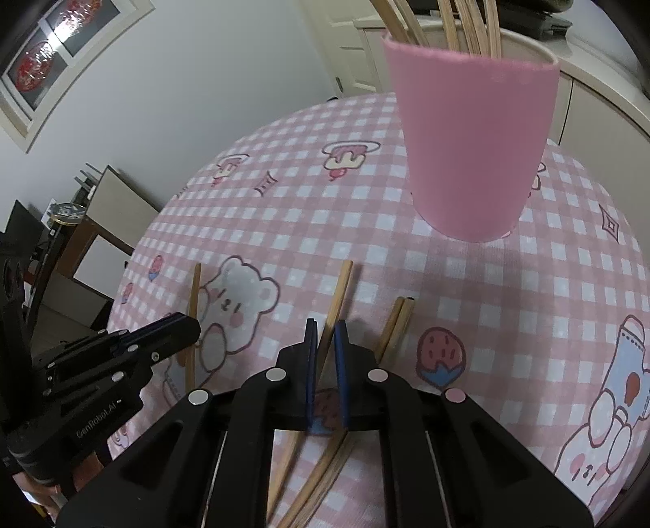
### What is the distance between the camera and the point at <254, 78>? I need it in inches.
43.0 in

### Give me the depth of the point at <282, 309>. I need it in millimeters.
154 mm

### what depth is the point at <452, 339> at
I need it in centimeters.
11.1 cm

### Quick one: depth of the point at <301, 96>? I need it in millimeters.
1315 mm

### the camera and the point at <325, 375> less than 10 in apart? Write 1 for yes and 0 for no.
1

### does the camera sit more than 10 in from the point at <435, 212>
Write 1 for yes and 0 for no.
0

